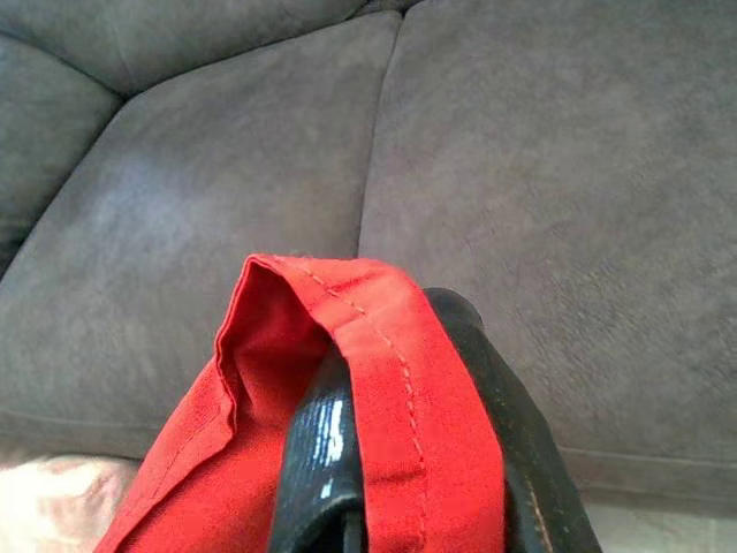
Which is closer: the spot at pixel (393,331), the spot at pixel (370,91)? The spot at pixel (393,331)
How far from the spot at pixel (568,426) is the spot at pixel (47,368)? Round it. Roughly 49 cm
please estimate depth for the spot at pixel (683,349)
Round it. Roughly 26 cm
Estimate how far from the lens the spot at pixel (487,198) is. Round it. Roughly 35 cm
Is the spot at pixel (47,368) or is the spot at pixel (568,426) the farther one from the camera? The spot at pixel (47,368)
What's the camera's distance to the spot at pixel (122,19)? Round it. Roughly 68 cm
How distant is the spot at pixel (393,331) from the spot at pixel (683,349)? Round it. Roughly 26 cm
